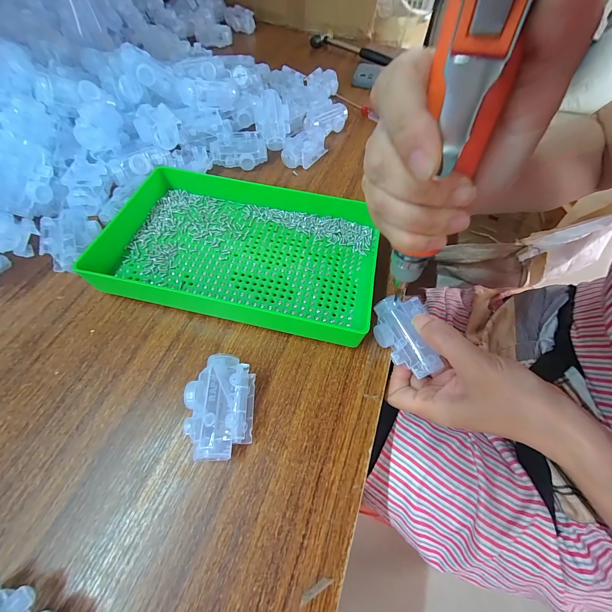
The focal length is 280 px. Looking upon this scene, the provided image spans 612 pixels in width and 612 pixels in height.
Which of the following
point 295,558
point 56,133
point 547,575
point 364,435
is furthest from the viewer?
point 56,133

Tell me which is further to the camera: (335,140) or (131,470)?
(335,140)

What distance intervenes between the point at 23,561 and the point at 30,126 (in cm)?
35.4

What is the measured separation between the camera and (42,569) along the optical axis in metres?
0.16

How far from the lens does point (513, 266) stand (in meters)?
0.43

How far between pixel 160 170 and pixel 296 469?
0.31m

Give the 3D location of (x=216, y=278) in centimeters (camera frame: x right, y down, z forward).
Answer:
(-8.2, -2.6, 25.9)

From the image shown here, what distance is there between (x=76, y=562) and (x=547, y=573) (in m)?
0.35

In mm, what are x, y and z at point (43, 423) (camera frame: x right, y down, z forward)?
(-189, 84, 202)

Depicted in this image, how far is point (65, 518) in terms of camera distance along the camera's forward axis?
0.17 metres

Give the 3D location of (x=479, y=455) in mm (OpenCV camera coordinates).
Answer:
(156, 135, 254)

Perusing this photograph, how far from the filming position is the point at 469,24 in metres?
0.09

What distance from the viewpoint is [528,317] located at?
1.059 ft

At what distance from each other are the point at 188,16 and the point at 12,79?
0.41m

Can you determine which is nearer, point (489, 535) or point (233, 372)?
point (233, 372)

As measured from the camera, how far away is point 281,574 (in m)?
0.17

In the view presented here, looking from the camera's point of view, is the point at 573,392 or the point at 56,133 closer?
the point at 573,392

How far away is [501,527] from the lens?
0.777 ft

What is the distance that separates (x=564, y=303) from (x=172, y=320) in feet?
1.36

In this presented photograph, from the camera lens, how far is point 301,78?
0.44 m

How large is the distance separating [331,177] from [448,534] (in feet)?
1.31

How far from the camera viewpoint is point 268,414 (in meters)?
0.21

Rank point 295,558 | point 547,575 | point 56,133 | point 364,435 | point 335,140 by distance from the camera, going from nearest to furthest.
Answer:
1. point 295,558
2. point 364,435
3. point 547,575
4. point 56,133
5. point 335,140
